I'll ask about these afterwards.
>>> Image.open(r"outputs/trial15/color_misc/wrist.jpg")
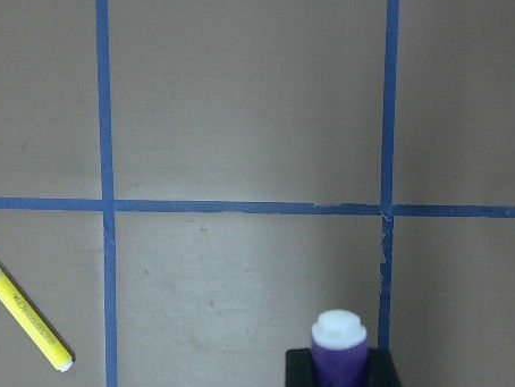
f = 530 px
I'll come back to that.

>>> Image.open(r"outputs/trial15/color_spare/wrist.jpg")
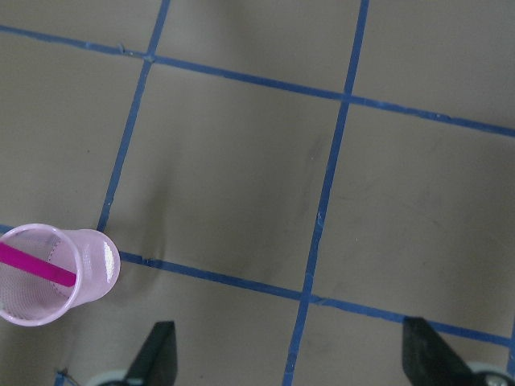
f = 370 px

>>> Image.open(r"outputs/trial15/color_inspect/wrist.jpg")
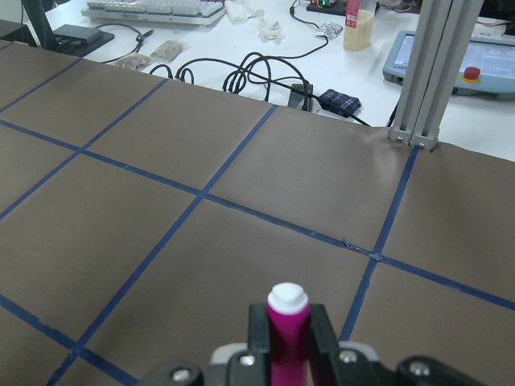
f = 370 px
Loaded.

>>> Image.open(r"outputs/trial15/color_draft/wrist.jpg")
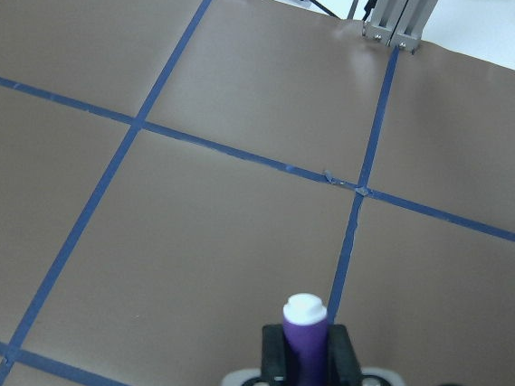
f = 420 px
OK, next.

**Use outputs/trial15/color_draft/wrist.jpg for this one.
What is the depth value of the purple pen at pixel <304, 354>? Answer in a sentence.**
It's roughly 13.4 cm from the lens.

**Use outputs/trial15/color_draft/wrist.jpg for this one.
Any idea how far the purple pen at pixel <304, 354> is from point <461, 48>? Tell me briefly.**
Estimated: 65.6 cm.

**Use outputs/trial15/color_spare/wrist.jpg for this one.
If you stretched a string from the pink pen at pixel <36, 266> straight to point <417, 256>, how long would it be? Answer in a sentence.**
I get 39.4 cm.

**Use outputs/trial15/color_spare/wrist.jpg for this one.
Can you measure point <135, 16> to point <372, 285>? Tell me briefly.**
Estimated: 42.9 cm.

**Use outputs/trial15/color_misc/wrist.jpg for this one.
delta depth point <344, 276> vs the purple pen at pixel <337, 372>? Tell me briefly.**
31.9 cm behind.

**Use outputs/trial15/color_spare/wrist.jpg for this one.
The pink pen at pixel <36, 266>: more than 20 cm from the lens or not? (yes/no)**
yes

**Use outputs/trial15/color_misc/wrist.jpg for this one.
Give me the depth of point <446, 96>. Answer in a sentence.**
That's 43.2 cm.

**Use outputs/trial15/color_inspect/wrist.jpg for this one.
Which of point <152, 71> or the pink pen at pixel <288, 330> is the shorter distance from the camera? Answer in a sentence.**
It looks like the pink pen at pixel <288, 330> is nearer.

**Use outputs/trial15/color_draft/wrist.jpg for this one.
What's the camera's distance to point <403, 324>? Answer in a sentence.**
It's 37.1 cm away.

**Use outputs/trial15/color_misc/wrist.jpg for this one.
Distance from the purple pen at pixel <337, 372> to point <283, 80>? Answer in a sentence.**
That's roughly 33.5 cm.

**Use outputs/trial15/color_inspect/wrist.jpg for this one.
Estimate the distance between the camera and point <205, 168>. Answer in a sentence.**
I'd say 56.6 cm.

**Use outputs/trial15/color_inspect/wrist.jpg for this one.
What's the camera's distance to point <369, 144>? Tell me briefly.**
About 57.7 cm.

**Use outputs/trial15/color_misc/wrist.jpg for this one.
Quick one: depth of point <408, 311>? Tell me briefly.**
About 45.6 cm from the camera.

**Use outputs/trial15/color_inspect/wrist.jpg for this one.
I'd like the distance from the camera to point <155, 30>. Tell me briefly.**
Maybe 108.6 cm.

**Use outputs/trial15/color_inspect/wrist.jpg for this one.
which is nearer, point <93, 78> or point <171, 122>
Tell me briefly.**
Point <171, 122>, by the look of it.

